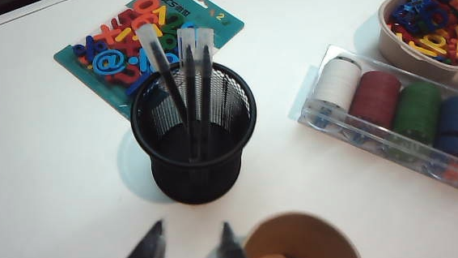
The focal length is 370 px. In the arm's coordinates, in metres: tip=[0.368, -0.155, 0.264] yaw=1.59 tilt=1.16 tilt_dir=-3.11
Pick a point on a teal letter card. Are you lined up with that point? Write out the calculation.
Teal letter card: pixel (125, 49)
Going straight down, the gripper lands: below the image
Offset right in the image: about -0.111 m
Offset up in the image: about 0.249 m
Image right, in the arm's axes = (cos(yaw), sin(yaw)) = (cos(1.59), sin(1.59)) = (-0.019, 1.000)
Image up, in the arm's axes = (-sin(yaw), cos(yaw)) = (-1.000, -0.019)
Move = offset right * image right + offset up * image up = -0.111 * (-0.019, 1.000) + 0.249 * (-1.000, -0.019) = (-0.247, -0.116) m
New position = tip + move = (0.368, -0.155) + (-0.247, -0.116) = (0.121, -0.271) m
Distance to move = sqrt((-0.247)^2 + (-0.116)^2) = 0.273 m
Lined up (within 0.02 m)? 0.273 >= 0.02, so no
